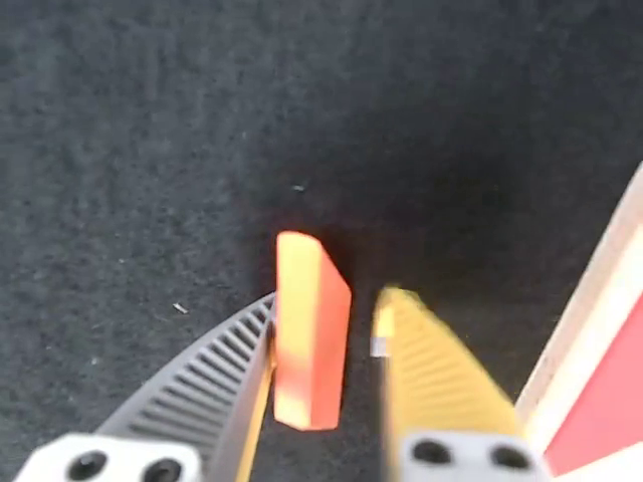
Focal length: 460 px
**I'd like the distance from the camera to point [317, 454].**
Around 16.5 cm

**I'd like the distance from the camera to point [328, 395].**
Around 13.3 cm

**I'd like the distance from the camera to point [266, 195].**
Around 11.6 cm

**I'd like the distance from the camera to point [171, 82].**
Around 10.3 cm

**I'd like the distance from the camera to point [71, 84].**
Around 10.4 cm

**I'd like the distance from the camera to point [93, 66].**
Around 10.2 cm

